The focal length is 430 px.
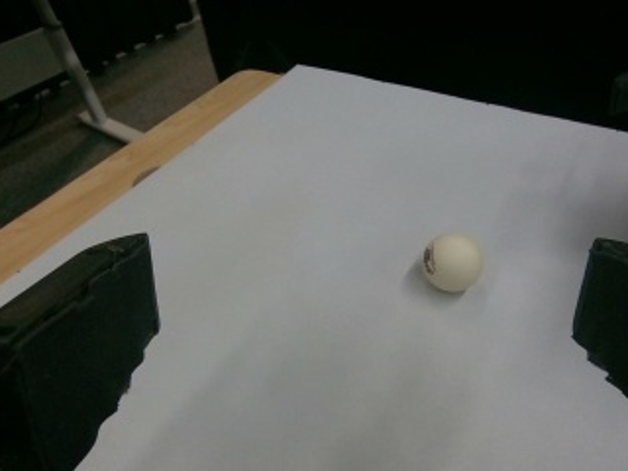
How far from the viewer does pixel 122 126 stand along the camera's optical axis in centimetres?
168.9

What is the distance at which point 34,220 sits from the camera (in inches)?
16.67

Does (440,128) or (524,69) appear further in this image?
(524,69)

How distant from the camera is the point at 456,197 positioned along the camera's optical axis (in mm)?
361

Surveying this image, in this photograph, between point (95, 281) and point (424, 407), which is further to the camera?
point (424, 407)

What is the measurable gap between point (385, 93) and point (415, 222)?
0.215 meters

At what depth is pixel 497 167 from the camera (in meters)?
0.383

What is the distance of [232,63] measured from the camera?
136.8 cm

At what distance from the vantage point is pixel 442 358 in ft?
0.859

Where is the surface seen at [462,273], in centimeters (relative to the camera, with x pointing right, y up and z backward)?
(9.5, -2.5, -27.0)

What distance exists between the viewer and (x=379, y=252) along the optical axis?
12.89 inches

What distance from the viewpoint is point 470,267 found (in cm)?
27.1

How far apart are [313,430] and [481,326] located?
0.414 feet

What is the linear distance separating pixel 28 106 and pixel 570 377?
2.327 metres

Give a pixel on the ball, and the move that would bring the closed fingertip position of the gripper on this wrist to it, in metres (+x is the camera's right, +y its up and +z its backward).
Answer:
[452,261], offset (0.076, -0.009, -0.158)

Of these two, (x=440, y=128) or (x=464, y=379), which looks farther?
(x=440, y=128)

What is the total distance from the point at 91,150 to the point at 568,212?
1.734 m

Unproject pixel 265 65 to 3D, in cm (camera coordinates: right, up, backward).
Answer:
(-13.9, 49.4, -124.2)
